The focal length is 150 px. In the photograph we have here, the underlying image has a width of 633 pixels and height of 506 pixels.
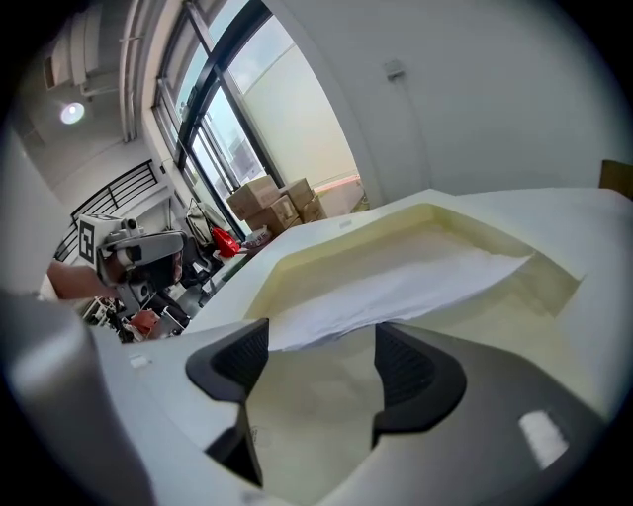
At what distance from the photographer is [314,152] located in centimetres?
118.6

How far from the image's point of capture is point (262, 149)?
1329 mm

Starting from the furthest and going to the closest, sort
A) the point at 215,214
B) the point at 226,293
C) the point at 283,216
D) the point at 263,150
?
the point at 215,214
the point at 263,150
the point at 283,216
the point at 226,293

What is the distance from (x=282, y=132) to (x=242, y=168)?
2.603 ft

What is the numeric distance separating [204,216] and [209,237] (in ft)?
1.344

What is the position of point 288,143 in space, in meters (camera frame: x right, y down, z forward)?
(-0.289, -1.015, 1.230)

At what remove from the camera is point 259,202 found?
0.796m

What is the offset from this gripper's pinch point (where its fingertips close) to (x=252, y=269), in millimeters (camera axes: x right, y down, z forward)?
(-170, -2, 272)

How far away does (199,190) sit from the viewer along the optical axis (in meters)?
2.279

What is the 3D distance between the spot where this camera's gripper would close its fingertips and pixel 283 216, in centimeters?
86.1

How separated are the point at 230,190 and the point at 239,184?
0.262m

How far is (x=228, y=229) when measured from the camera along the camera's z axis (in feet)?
8.839

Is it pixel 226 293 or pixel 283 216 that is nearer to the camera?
pixel 226 293

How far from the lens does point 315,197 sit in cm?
121.3

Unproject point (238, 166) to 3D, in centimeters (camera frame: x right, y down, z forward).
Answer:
(-104.2, -109.7, 166.6)

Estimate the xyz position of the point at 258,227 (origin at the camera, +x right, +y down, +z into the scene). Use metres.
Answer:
(-0.386, -0.146, 0.917)

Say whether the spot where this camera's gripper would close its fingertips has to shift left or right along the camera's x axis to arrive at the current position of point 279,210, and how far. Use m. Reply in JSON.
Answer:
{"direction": "left", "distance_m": 0.232}

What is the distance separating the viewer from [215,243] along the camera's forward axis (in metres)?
2.587

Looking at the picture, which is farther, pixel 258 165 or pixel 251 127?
pixel 258 165

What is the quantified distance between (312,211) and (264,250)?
0.743 metres

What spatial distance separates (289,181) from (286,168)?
0.140m

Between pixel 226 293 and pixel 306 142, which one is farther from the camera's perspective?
pixel 306 142

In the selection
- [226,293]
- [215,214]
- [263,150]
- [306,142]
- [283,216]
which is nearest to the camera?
[226,293]

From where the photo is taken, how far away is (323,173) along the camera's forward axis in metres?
1.278

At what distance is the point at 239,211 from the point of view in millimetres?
853

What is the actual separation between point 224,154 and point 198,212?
52.17 inches

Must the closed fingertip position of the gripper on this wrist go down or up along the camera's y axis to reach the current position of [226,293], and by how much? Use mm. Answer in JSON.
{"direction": "down", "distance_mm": 54}
